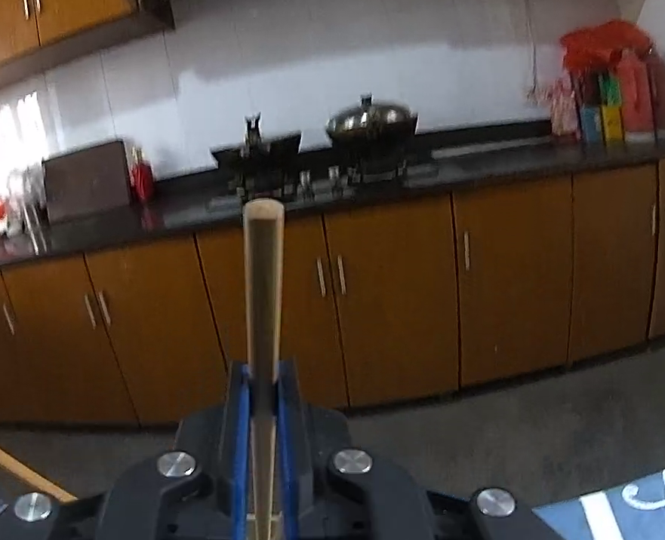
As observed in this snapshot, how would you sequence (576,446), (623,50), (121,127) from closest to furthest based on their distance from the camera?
(576,446) < (623,50) < (121,127)

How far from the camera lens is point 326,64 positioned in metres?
1.708

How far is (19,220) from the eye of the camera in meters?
1.750

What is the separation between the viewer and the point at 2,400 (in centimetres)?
151.6

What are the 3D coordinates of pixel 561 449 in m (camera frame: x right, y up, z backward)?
(0.717, -0.538, -1.218)

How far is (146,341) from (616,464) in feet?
5.032

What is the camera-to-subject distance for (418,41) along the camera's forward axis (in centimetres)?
169.1

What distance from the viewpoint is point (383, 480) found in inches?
2.96

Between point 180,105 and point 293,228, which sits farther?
point 180,105

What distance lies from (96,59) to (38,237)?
0.808 meters

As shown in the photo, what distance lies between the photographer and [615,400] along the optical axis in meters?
1.345

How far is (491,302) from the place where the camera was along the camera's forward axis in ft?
4.671

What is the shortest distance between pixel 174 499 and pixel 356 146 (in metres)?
1.507

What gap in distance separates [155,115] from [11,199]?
2.562 ft

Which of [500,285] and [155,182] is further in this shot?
[155,182]

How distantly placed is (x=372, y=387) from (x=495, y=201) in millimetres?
714

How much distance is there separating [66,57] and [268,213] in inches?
77.82

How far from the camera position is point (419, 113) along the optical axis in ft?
5.834

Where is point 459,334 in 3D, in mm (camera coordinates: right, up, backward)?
(415, -207, -1460)

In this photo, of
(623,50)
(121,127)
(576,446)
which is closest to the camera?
(576,446)

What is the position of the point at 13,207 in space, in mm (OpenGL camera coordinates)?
(-1429, 282, -1727)

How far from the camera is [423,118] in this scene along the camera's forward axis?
5.857 ft

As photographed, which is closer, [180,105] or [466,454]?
[466,454]
